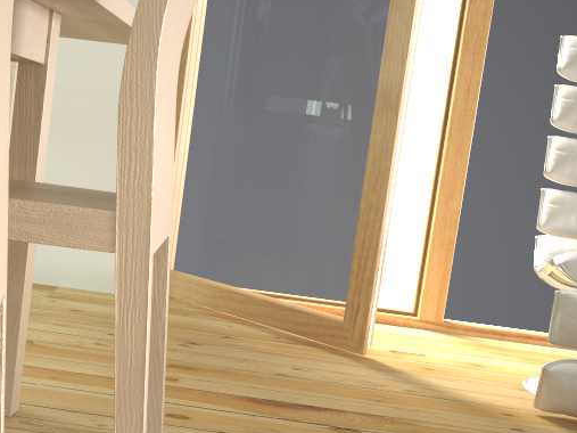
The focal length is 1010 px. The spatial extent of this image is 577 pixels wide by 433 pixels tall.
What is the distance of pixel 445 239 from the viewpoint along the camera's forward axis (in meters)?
3.41

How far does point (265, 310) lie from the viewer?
2.99 m

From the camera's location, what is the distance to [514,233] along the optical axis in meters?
3.44

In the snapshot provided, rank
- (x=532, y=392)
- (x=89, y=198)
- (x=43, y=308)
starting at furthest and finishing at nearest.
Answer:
(x=43, y=308) → (x=532, y=392) → (x=89, y=198)

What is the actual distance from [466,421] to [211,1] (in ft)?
5.33

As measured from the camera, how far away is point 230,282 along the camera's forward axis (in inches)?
122

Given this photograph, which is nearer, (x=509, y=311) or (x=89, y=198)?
(x=89, y=198)

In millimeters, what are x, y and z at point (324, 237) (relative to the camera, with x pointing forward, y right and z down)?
(2867, 100, 60)

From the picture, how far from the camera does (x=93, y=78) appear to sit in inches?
126

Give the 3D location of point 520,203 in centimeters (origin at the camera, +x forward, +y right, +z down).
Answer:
(343, 76, -4)

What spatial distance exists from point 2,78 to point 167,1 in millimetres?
462

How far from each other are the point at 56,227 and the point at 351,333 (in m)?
1.68

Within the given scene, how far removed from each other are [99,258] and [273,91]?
789mm

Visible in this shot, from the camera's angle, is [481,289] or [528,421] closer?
[528,421]

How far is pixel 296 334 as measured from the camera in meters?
2.90

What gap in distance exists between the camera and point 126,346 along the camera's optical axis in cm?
120

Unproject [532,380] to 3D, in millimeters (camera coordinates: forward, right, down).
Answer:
(2739, 640, 434)

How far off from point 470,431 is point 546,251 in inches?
32.8

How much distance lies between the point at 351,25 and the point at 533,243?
1069mm

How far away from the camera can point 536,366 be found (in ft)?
9.98

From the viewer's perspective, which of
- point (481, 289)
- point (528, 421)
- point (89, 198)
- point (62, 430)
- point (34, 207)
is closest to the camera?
point (34, 207)

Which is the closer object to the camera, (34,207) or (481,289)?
(34,207)

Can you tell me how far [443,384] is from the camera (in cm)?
259
